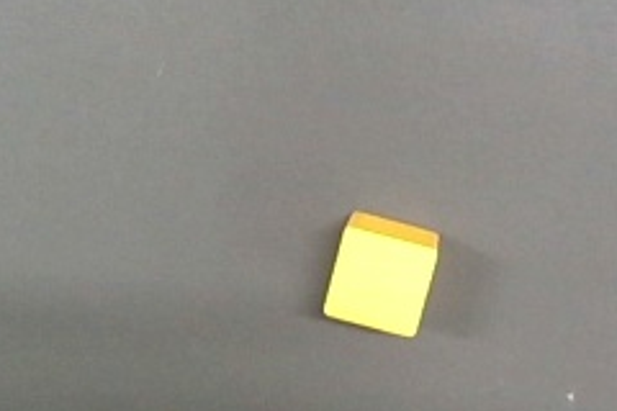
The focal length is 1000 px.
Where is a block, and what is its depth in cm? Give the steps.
Position in the image: (389, 255)
Opposite edges: (368, 328), (396, 221)
Apparent size = sqrt((396 - 368)^2 + (328 - 221)^2) = 111 px
Physical size: about 5.9 cm
Depth = focal length * physical size / apparent size = 1000 * 5.9 / 111 = 53.2 cm
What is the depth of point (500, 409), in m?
0.587
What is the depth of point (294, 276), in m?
0.574
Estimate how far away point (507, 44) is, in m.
0.550
